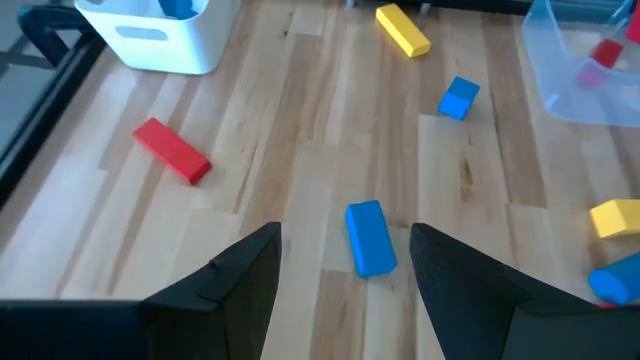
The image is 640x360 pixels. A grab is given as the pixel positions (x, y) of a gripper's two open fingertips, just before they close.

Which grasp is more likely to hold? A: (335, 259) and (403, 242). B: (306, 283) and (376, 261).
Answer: A

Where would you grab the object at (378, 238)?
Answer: [[339, 248], [394, 237]]

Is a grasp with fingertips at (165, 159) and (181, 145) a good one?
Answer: No

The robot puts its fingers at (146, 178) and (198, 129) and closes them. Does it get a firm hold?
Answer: Yes

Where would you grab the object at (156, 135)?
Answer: [[153, 169], [191, 136]]

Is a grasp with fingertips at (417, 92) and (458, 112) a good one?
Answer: No

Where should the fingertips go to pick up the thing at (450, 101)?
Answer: [[435, 93], [476, 113]]

